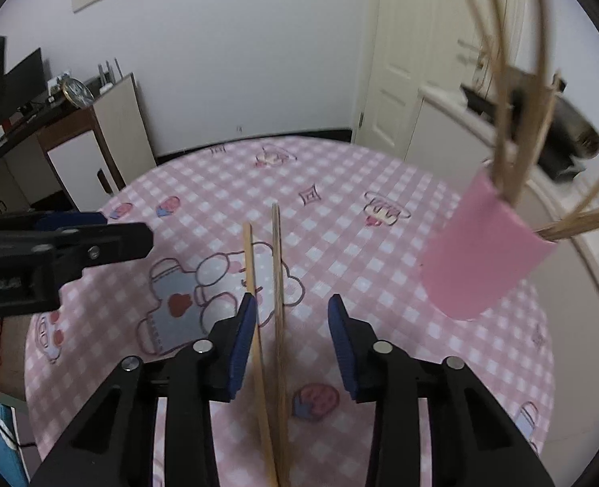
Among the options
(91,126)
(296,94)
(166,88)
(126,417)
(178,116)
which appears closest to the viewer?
(126,417)

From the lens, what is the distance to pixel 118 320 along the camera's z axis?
0.515 ft

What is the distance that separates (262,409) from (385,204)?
225 millimetres

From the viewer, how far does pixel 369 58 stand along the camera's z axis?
1.168 metres

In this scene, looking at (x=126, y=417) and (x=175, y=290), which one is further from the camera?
(x=175, y=290)

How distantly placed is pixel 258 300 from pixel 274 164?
17.8 cm

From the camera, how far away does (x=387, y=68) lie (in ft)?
3.542

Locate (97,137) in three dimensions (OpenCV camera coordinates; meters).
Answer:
(-0.732, -0.384, 0.615)

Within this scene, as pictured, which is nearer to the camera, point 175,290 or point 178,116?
point 175,290

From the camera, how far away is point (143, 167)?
108.7cm

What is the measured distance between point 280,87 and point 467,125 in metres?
1.270

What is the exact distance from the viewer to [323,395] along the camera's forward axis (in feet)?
0.458

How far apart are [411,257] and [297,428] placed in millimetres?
171

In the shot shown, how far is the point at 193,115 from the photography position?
1254 mm

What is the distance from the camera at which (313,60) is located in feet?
3.915

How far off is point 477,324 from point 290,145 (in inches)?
12.13

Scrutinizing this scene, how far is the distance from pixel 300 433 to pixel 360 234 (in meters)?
0.174

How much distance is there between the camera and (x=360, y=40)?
3.683 ft

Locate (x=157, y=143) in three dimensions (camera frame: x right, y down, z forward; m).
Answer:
(-0.899, -0.637, 1.297)

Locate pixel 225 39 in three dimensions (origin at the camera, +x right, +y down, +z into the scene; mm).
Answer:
(-388, -1098, 955)

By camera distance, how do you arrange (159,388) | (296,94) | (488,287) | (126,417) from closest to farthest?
(126,417) < (159,388) < (488,287) < (296,94)

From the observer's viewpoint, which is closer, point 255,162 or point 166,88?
point 255,162

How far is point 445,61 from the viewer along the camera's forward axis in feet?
2.317
